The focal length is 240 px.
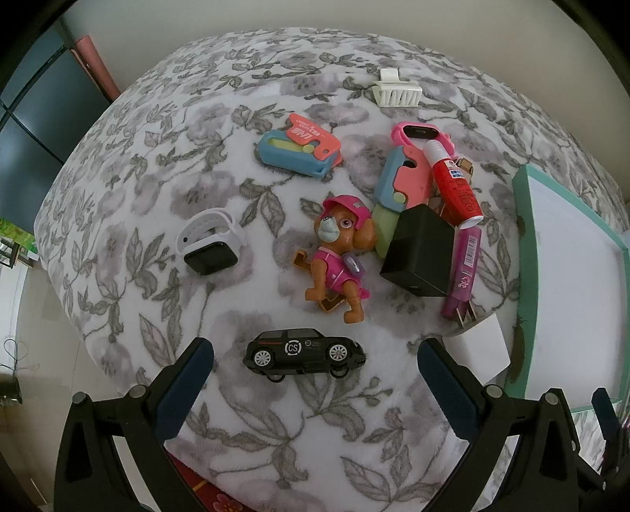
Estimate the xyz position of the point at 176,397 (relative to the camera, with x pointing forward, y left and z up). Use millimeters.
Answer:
(69, 50, -47)

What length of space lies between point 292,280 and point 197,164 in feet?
0.553

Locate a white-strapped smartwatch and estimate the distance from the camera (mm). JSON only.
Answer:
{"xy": [209, 243], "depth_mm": 155}

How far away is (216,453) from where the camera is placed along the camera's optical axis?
14.0 centimetres

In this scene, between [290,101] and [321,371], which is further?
[290,101]

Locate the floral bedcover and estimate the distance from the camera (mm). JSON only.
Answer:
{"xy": [165, 165], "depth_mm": 227}

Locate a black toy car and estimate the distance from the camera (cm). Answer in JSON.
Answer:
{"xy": [303, 355], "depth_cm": 13.3}

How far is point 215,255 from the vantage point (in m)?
0.165

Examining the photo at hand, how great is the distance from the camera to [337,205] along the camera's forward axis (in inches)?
6.20

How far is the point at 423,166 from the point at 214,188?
18.9 centimetres

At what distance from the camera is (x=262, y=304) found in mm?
173

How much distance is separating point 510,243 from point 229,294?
9.83 inches

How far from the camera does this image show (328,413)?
0.146m

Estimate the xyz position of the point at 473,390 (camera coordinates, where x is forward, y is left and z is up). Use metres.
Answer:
(0.064, -0.057, -0.042)

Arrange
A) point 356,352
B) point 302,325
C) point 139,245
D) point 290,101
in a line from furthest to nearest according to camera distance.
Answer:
point 290,101, point 139,245, point 302,325, point 356,352

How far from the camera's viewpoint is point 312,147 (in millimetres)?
188

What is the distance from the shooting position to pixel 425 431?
0.442ft

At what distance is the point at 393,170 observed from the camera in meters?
0.175

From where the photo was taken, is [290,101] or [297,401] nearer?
[297,401]

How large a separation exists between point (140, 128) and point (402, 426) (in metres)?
0.506
